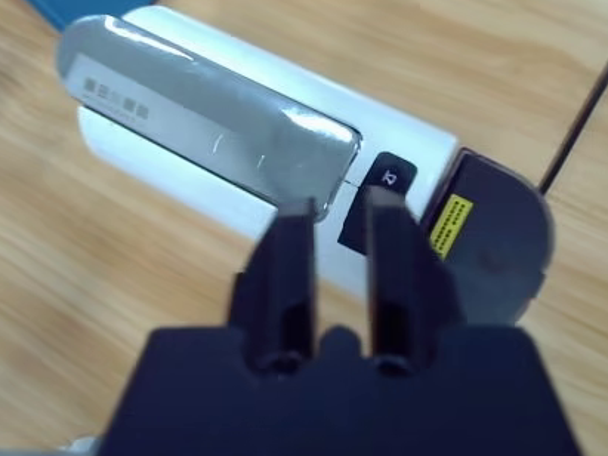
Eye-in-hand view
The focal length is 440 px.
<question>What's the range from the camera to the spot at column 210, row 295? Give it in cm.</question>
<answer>45.1 centimetres</answer>
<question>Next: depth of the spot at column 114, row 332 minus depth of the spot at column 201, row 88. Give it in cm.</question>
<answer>25.0 centimetres</answer>
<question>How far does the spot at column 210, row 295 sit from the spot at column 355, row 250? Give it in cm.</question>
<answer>28.0 centimetres</answer>
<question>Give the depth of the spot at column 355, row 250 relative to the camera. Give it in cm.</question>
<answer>20.4 centimetres</answer>
